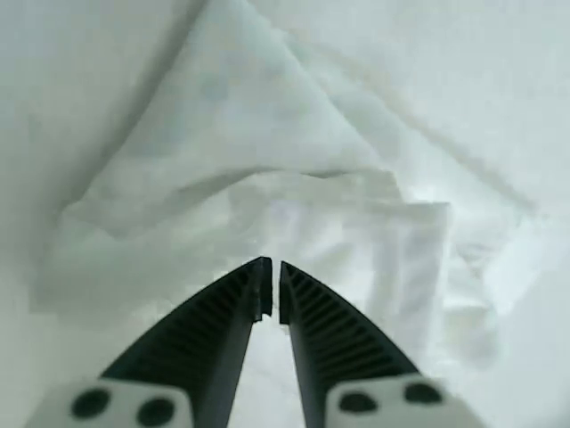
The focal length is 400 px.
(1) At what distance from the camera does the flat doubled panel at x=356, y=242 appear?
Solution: 17.9 cm
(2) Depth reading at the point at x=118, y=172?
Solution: 16.8 cm
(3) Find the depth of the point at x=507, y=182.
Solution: 16.9 cm
